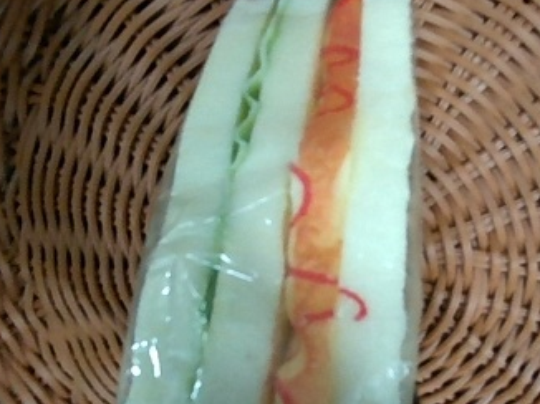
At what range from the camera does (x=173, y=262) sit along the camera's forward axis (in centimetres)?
12.8

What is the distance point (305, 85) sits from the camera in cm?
14.3

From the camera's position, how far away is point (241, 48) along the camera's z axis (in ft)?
0.506

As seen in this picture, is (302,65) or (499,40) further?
(499,40)

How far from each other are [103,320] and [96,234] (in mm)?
29

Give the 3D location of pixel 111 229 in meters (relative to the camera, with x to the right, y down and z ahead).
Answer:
(-0.049, 0.009, 0.211)

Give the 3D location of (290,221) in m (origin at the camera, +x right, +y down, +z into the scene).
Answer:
(0.004, 0.004, 0.127)

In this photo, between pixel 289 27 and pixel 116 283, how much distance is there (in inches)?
4.16

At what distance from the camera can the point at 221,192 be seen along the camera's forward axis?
0.133m

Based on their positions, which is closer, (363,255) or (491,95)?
(363,255)

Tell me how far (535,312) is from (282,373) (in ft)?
0.331

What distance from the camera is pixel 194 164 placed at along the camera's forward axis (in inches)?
5.48

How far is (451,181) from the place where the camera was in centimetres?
18.0

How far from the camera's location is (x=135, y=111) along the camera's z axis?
0.202 metres

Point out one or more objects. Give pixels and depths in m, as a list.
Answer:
- sandwich (298,295): 0.118 m

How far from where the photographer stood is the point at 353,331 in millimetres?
115

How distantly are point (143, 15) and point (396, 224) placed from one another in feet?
0.353

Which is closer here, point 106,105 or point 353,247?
point 353,247
